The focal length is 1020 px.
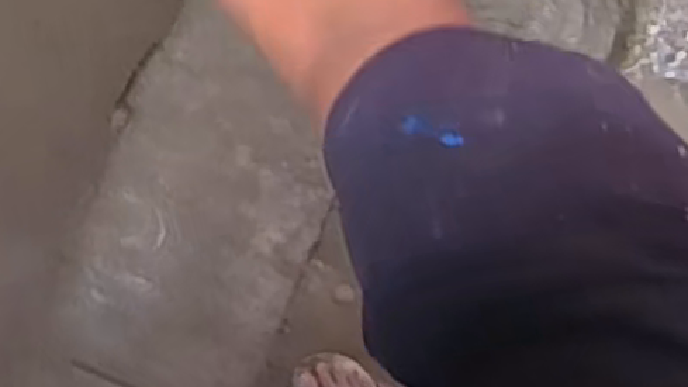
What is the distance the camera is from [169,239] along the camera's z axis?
1389 millimetres

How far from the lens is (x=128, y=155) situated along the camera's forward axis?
1.371 meters

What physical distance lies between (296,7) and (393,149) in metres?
0.094

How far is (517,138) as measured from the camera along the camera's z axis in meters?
0.312

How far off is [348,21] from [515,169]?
0.391ft

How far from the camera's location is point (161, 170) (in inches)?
54.11

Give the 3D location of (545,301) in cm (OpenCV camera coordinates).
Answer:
(5.1, 2.7, 25.6)

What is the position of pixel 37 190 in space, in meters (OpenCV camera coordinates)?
(-0.346, -0.006, 1.180)

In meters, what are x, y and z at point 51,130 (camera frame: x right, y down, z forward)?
(-0.320, -0.071, 1.137)

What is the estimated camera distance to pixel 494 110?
324 millimetres

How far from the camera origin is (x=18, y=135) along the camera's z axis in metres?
1.052

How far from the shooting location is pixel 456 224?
0.299m

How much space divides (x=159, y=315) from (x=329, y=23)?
1059 millimetres

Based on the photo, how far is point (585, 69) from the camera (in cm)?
36.8

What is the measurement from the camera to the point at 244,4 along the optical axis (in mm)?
403
